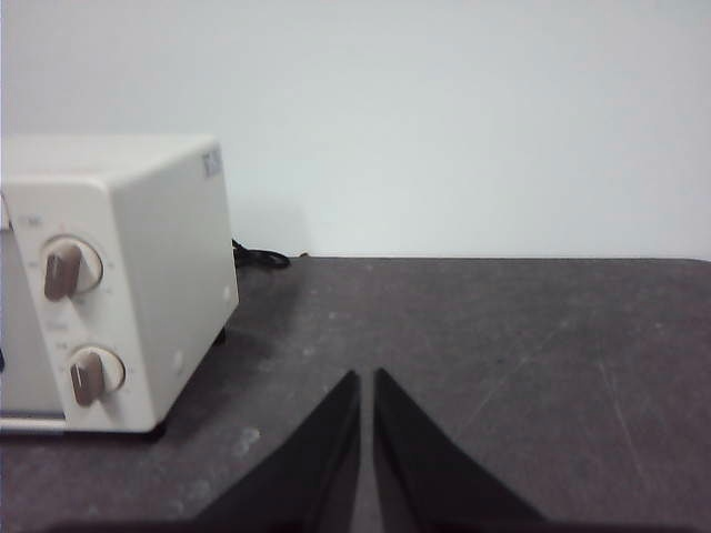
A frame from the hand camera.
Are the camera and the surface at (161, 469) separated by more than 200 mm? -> Yes
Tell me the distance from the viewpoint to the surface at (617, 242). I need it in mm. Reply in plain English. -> From where the picture was taken, the surface at (617, 242) is about 734 mm away.
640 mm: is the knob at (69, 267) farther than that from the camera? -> No
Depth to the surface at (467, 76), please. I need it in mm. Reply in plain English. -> The surface at (467, 76) sits 652 mm from the camera.
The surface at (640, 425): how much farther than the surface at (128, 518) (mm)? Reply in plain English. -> The range offset of the surface at (640, 425) beyond the surface at (128, 518) is 83 mm.
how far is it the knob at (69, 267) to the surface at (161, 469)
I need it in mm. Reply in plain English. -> The segment joining the knob at (69, 267) and the surface at (161, 469) has a length of 158 mm.
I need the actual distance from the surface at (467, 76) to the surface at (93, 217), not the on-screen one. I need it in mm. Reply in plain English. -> A string stretched from the surface at (467, 76) to the surface at (93, 217) would measure 512 mm.
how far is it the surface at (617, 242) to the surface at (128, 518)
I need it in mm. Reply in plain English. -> The distance of the surface at (617, 242) from the surface at (128, 518) is about 692 mm.
